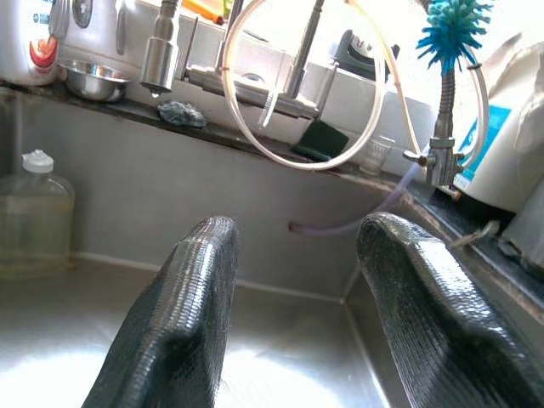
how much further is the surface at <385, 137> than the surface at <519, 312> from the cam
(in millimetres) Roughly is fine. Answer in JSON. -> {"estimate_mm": 220}
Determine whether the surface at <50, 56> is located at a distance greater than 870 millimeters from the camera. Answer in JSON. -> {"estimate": false}
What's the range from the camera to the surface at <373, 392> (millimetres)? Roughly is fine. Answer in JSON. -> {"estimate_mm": 453}
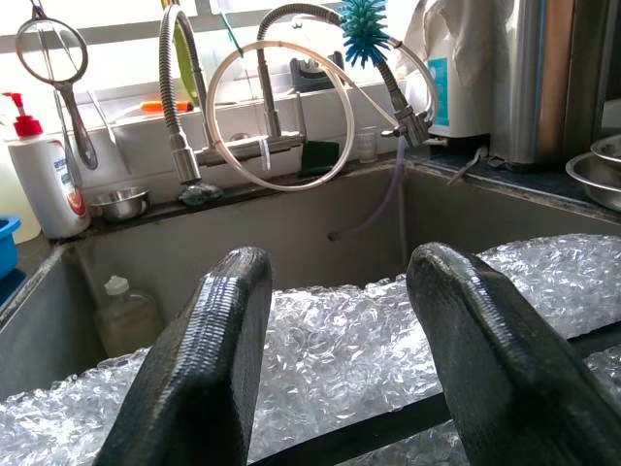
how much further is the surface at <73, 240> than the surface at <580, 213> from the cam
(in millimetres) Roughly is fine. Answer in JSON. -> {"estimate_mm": 173}
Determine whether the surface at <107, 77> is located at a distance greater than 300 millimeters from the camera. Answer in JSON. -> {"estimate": true}
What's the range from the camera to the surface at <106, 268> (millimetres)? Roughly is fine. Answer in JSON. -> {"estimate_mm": 574}
